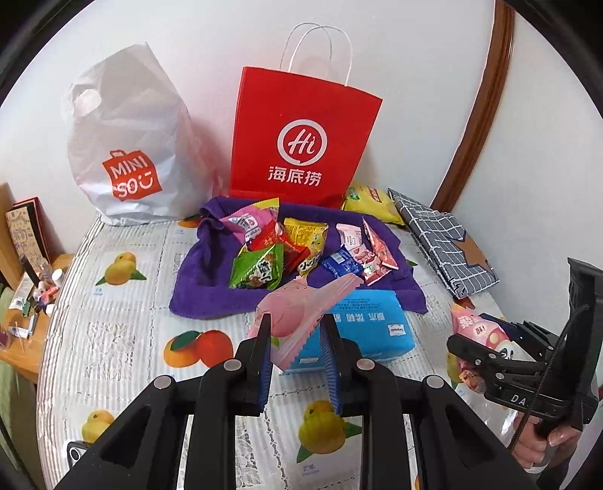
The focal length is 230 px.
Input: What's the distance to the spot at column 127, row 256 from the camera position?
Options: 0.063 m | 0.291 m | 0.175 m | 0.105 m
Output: 0.291 m
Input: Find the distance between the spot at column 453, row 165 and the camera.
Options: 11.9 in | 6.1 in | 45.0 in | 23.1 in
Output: 23.1 in
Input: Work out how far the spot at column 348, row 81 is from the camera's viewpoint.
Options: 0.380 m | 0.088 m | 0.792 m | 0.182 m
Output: 0.380 m
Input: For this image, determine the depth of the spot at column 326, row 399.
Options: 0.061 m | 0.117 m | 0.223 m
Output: 0.223 m
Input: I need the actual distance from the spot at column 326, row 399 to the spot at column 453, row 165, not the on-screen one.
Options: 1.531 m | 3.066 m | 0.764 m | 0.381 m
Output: 0.764 m
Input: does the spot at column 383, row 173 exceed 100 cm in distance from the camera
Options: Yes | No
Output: No
